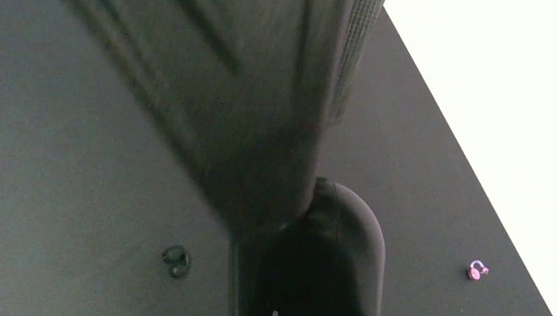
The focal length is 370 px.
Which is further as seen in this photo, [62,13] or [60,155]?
[62,13]

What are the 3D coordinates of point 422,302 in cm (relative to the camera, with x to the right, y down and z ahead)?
(18.0, 18.1, 45.5)

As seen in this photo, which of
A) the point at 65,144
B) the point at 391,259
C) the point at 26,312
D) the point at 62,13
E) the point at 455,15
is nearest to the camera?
the point at 26,312

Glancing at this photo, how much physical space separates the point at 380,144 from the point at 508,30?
305 millimetres

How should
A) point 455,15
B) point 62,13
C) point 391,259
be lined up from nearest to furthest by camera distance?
point 62,13
point 391,259
point 455,15

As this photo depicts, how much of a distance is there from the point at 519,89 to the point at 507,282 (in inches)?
12.46

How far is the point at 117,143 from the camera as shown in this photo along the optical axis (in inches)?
13.20

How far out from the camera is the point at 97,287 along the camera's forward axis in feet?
0.93

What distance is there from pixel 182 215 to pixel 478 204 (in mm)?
516

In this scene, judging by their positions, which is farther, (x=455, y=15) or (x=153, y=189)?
(x=455, y=15)

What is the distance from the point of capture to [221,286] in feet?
1.09

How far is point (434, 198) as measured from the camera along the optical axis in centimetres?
55.7

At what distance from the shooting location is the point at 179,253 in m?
0.32

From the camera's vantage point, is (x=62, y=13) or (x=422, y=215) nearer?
(x=62, y=13)

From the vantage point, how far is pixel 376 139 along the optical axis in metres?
0.54

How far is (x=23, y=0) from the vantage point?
1.115 ft

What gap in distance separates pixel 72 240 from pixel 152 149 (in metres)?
0.10

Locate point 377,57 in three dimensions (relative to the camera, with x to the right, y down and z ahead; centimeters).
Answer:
(17.4, -17.7, 63.2)

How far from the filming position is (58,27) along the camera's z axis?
0.35 metres

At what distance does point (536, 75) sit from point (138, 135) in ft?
1.98

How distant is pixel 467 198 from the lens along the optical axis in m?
0.60

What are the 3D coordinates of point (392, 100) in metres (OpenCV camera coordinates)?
(0.191, -0.097, 0.603)

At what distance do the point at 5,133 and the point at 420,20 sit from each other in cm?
68.4
